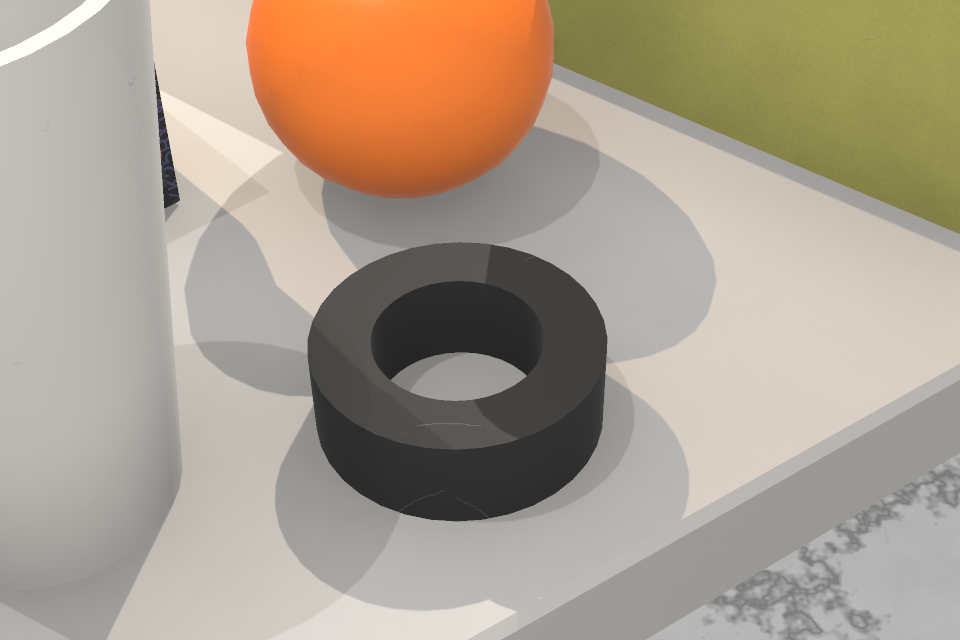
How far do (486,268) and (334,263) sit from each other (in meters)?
0.045

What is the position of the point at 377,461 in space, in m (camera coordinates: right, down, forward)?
(-0.018, 0.025, 0.267)

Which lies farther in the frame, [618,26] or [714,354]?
[618,26]

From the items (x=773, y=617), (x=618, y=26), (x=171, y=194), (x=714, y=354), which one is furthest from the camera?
(x=773, y=617)

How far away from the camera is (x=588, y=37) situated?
36.8cm

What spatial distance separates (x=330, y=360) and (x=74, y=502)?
2.07 inches

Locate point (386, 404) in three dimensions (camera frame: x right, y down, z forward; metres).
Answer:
(-0.016, 0.015, 0.267)

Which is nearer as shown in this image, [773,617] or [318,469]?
[318,469]

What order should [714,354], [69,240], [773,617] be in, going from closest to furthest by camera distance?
[69,240] < [714,354] < [773,617]

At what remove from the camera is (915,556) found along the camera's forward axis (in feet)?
4.384

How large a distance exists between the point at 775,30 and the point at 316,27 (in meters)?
0.101

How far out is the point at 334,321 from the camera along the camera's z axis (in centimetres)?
28.3

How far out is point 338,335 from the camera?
28.0 cm

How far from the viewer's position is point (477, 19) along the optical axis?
302 millimetres

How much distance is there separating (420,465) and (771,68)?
0.436ft

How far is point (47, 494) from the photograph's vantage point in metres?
0.244

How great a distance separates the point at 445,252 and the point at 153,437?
0.234 ft

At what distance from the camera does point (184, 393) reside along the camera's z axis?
11.68 inches

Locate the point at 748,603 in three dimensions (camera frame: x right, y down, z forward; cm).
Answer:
(23.0, 24.3, 130.2)

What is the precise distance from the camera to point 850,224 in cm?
33.2

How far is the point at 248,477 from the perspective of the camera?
28.0 centimetres

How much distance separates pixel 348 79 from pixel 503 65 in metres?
0.032

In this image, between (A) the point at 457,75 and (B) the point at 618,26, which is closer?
(A) the point at 457,75
